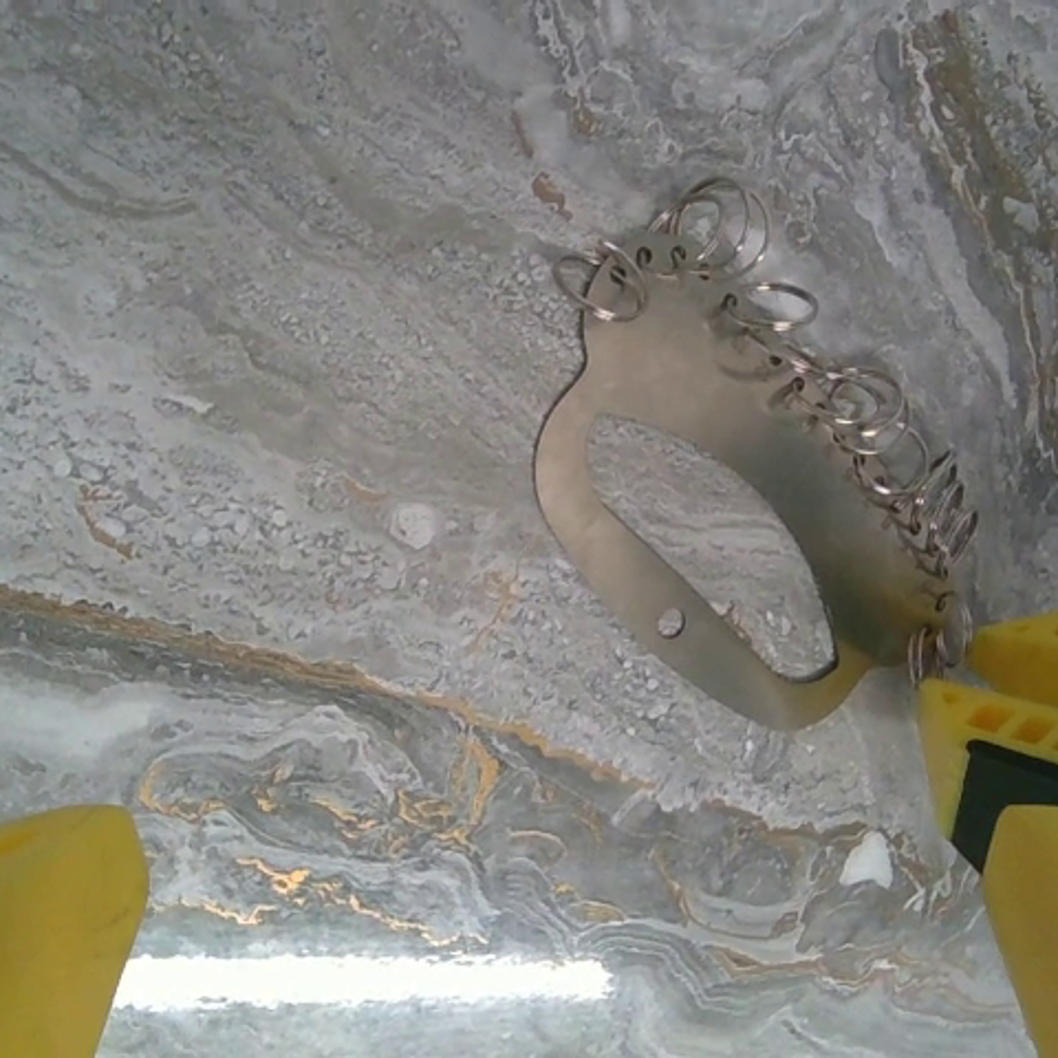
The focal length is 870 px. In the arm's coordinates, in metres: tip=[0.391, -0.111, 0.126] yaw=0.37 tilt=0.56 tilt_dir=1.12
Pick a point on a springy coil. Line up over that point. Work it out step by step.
Springy coil: at (909, 483)
Spot straight below the gripper: (356, 654)
Gap right in the picture ≈ 0.163 m
Gap up in the picture ≈ 0.036 m
Picture right, in the arm's axes = (cos(yaw), sin(yaw)) = (cos(0.37), sin(0.37)) = (0.932, 0.362)
Picture up, in the arm's axes = (-sin(yaw), cos(yaw)) = (-0.362, 0.932)
Move = gap right × picture right + gap up × picture up = 0.163 × (0.932, 0.362) + 0.036 × (-0.362, 0.932) = (0.139, 0.093) m
Goal = tip + move = (0.391, -0.111) + (0.139, 0.093) = (0.530, -0.018) m
Distance to move = √(0.139² + 0.093²) = 0.167 m
Lined up before the move (within 0.02 m)? 0.167 ≥ 0.02, so no
